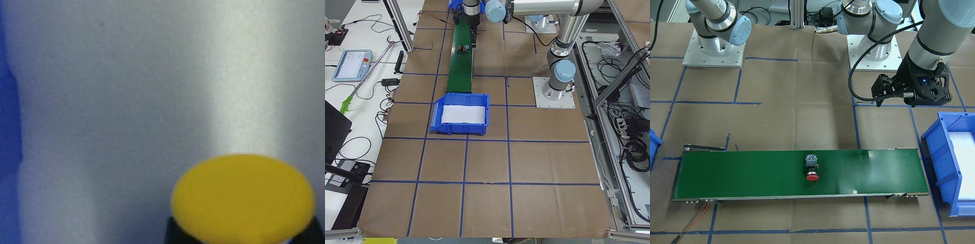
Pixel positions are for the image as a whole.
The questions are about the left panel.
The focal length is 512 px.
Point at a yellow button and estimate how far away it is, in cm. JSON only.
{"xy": [245, 201], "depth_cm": 14.5}
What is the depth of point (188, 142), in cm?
18.7
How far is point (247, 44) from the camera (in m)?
0.179
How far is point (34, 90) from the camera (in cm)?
18.6
